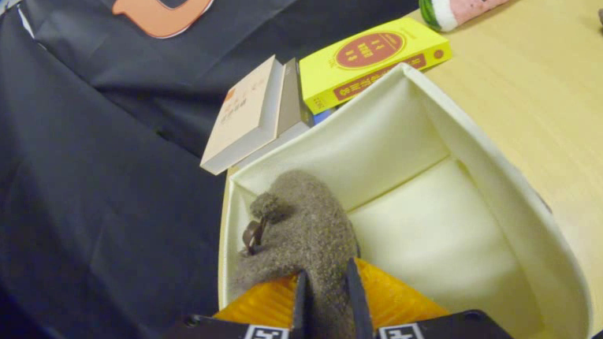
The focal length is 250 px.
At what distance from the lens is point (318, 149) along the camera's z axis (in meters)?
0.218

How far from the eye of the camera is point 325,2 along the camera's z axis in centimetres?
56.2

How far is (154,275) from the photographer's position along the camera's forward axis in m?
0.646

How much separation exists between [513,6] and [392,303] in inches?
25.54

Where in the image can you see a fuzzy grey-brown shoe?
(303, 231)

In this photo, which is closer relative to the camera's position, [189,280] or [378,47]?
[378,47]

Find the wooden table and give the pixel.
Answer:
(578, 97)

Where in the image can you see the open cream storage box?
(492, 176)

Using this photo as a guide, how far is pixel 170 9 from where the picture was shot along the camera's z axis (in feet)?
1.736

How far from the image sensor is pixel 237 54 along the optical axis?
26.82 inches

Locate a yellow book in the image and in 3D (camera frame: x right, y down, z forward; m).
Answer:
(370, 61), at (0.115, -0.212, 0.390)

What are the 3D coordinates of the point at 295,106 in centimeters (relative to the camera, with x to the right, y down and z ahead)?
(-1.1, -12.3, 42.7)

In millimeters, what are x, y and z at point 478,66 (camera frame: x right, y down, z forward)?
(286, -190, 308)

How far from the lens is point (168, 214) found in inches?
30.47

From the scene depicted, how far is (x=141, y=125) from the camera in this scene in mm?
770

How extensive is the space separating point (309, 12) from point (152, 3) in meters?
0.503

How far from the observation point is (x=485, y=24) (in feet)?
1.058

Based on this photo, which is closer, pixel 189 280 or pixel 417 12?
pixel 417 12

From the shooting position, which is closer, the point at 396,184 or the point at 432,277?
the point at 432,277

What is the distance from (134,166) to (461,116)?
2.926ft

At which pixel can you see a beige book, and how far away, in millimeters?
(243, 117), 453 millimeters

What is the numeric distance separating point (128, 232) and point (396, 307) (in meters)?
0.823
